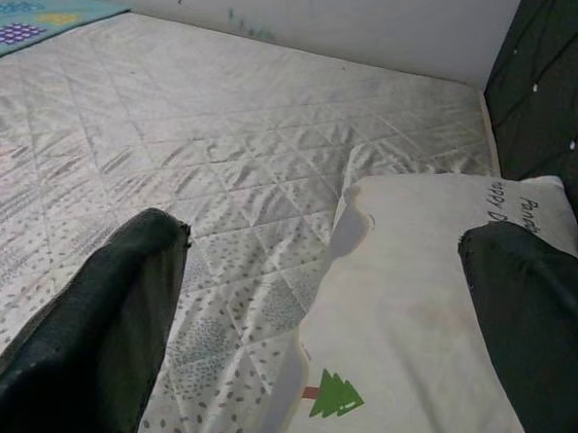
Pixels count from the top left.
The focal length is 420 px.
Operator: What's the range from the camera to the spot at (79, 87)?
(A) 2.849 m
(B) 0.594 m
(C) 1.689 m
(D) 1.002 m
Robot: D
Operator: the depth at the small green tree at pixel (329, 393)?
(A) 0.239 m
(B) 0.360 m
Robot: B
Operator: Give me the range from the camera to the spot at (300, 310).
(A) 0.186 m
(B) 1.037 m
(C) 0.585 m
(D) 0.330 m
Robot: C
Operator: What's the length of the vector from the small green tree at pixel (329, 393) to the spot at (300, 310)?
(A) 0.227 m
(B) 0.456 m
(C) 0.113 m
Robot: A
Operator: Of the spot at (523, 240) and the spot at (360, 285), which is a longer way from the camera?
(A) the spot at (360, 285)
(B) the spot at (523, 240)
Robot: A
Operator: Is the spot at (531, 68) more distant from the camera than 0.4 m?
(A) Yes
(B) No
Robot: A
Operator: how far between the spot at (141, 67) and the spot at (531, 68)
(A) 0.947 m
(B) 0.277 m
(C) 1.752 m
(D) 0.512 m
Robot: A
Operator: Who is nearer to the camera, the spot at (565, 129) or the spot at (141, 67)?
(A) the spot at (565, 129)
(B) the spot at (141, 67)
Robot: A
